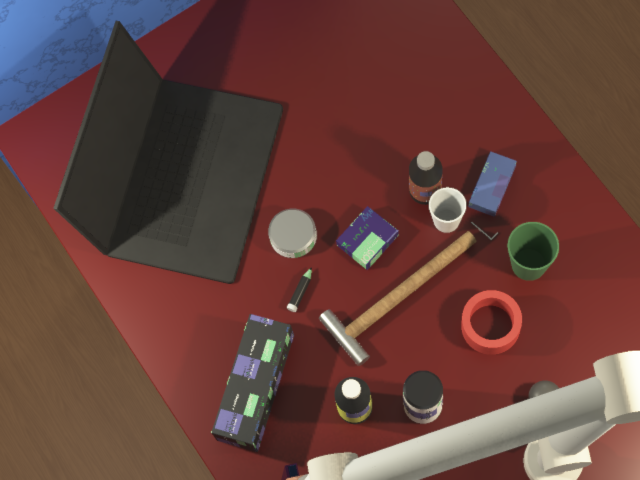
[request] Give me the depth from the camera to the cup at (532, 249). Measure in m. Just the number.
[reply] 2.49
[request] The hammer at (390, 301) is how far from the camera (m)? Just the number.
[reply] 2.46
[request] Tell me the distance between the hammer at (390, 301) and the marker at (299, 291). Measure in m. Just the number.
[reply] 0.16
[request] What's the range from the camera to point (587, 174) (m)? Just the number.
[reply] 2.54
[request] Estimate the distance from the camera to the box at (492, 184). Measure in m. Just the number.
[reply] 2.51
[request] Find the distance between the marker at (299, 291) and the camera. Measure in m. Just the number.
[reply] 2.48
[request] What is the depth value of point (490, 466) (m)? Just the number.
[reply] 2.38
